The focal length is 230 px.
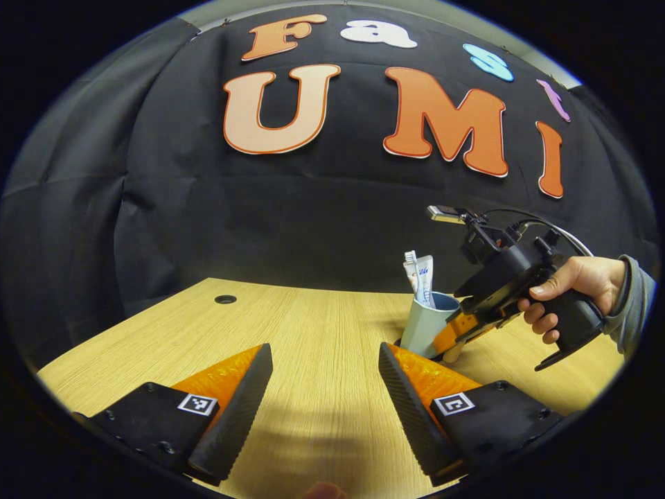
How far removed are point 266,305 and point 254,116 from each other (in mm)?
555

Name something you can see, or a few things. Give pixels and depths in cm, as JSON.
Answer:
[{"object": "cup", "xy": [424, 325], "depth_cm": 30.2}]

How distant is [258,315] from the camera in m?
0.45

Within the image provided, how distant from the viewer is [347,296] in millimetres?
584

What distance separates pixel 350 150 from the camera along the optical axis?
0.49 meters

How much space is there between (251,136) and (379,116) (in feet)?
1.09

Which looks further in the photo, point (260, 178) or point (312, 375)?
point (260, 178)

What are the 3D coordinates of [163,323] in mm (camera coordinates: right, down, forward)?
(-360, 177, 345)

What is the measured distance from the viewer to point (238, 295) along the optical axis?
1.771 ft

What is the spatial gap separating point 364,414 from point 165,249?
0.70m

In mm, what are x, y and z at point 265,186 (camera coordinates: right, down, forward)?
(-169, -185, 527)

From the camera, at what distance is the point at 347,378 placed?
0.28m

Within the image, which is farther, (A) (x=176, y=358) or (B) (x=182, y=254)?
(B) (x=182, y=254)

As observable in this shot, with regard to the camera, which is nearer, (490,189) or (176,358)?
(176,358)

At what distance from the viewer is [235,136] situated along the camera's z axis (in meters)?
0.48

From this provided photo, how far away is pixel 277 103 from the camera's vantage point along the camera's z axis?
444mm

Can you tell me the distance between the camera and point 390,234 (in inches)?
22.12

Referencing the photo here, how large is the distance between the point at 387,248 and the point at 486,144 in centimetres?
46.6
